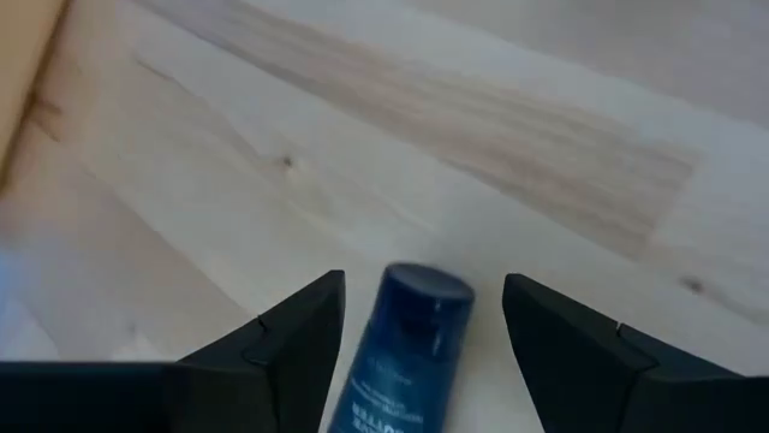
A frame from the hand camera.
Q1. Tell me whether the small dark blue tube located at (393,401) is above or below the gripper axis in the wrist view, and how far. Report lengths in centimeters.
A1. 3.4 centimetres down.

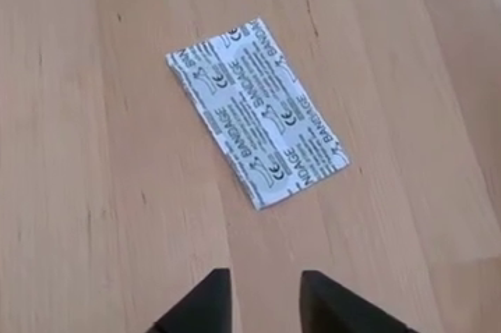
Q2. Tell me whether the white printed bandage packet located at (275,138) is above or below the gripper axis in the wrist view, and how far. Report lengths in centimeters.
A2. 1.2 centimetres up.

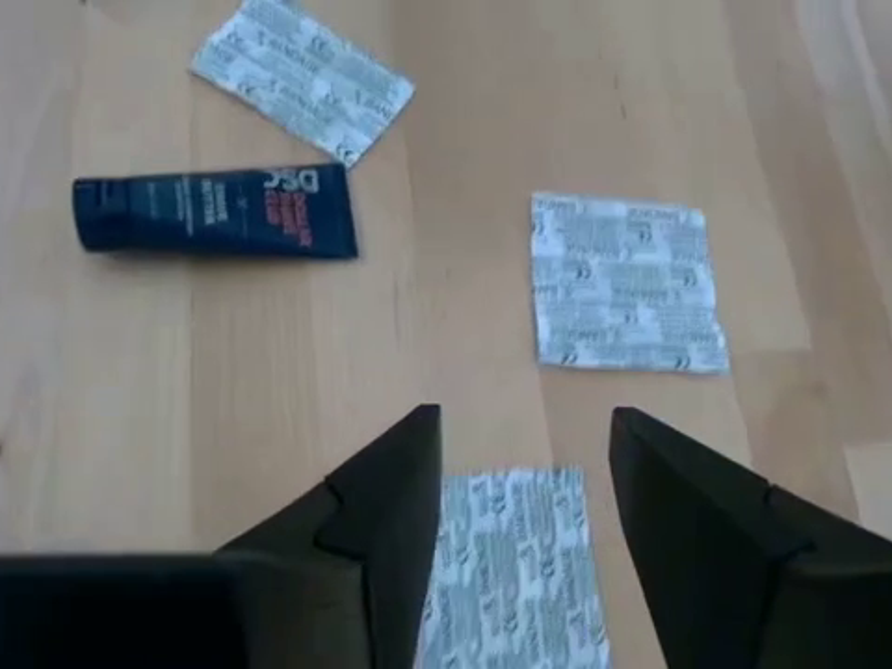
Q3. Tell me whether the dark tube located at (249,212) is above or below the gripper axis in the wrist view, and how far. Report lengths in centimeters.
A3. 1.6 centimetres up.

